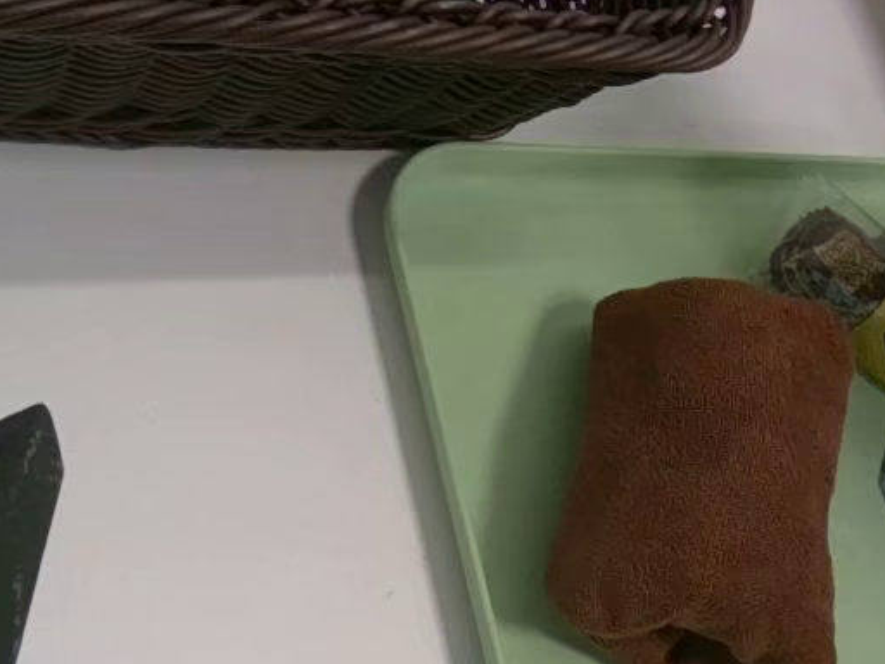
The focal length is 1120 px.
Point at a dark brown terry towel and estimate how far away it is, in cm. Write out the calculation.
Location: (693, 571)
Endpoints: (574, 476), (833, 493)
Apparent size = √((833 - 574)² + (493 - 476)²) = 260 px
True size ≈ 7.5 cm
Depth = focal length · true size / apparent size = 1120 · 7.5 / 260 = 32.3 cm
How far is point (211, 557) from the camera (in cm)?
31.1
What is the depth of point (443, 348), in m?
0.359
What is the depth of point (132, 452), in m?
0.315
